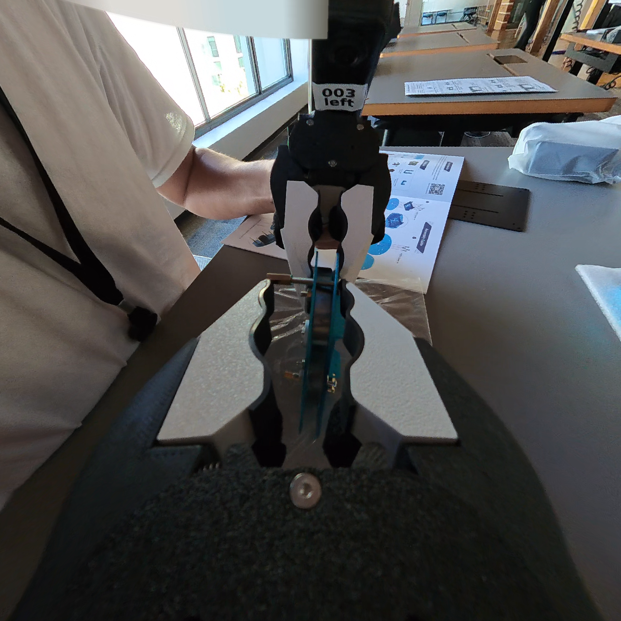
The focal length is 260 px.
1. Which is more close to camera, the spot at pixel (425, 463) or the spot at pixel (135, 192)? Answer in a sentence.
The spot at pixel (425, 463) is nearer.
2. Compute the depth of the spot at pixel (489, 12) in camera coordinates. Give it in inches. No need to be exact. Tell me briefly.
Looks like 190 in.
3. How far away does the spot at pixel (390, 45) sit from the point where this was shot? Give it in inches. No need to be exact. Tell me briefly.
82 in or so.
